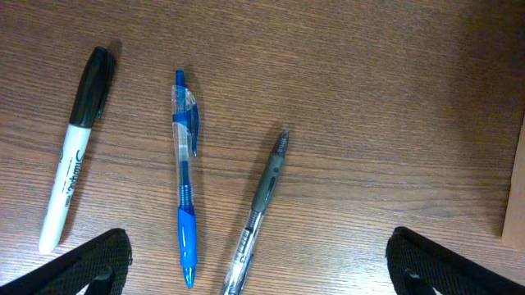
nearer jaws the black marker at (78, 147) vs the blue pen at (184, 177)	the blue pen
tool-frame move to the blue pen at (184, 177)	left by 5.0 cm / down by 2.0 cm / forward by 7.5 cm
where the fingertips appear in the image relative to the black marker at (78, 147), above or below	below
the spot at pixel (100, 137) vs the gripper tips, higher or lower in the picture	higher
